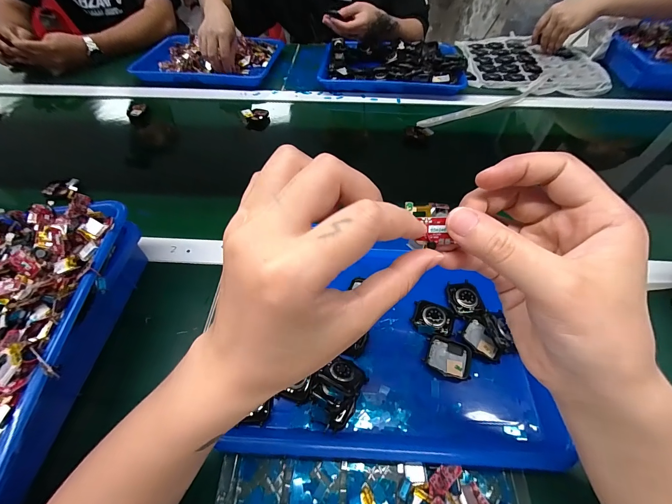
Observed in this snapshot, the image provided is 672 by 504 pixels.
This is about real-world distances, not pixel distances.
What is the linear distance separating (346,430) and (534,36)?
101.3 cm

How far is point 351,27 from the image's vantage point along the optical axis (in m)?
0.708

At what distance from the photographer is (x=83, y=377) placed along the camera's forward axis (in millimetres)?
319

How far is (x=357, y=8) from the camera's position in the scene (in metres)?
0.702

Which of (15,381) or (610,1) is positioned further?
(610,1)

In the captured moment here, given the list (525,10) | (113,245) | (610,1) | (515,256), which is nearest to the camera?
(515,256)

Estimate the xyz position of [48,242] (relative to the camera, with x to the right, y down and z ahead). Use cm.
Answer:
(-29.8, -1.0, 31.6)

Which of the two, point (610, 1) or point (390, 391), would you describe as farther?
point (610, 1)

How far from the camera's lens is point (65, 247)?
31.9cm

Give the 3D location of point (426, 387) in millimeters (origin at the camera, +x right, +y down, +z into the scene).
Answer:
(90, 134, 301)

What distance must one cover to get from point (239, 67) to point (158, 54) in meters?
0.247

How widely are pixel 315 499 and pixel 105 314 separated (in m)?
0.285

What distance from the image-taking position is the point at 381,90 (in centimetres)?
68.7

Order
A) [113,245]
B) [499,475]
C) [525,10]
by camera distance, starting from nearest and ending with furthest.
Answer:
[499,475] < [113,245] < [525,10]

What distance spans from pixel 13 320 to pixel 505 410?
48.3 cm

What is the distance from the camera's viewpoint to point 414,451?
0.274 meters

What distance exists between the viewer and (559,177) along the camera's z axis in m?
0.148

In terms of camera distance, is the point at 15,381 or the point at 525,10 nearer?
the point at 15,381

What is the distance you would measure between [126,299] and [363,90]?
0.621m

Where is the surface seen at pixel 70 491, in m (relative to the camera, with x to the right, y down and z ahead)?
(-0.169, 0.152, 0.194)

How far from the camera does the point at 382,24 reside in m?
0.772

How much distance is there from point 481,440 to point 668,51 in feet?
3.193

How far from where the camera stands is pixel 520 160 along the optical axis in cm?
14.6
